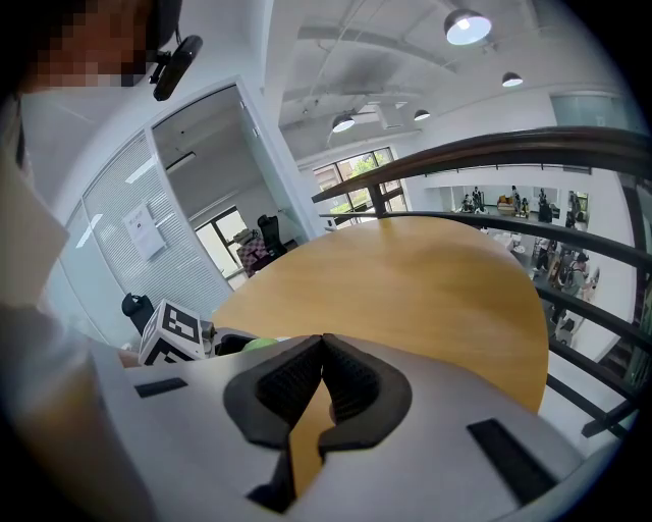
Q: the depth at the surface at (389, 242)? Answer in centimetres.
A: 47.0
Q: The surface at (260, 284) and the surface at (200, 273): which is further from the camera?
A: surface at (200, 273)
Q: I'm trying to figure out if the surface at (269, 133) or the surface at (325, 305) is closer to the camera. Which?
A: surface at (325, 305)
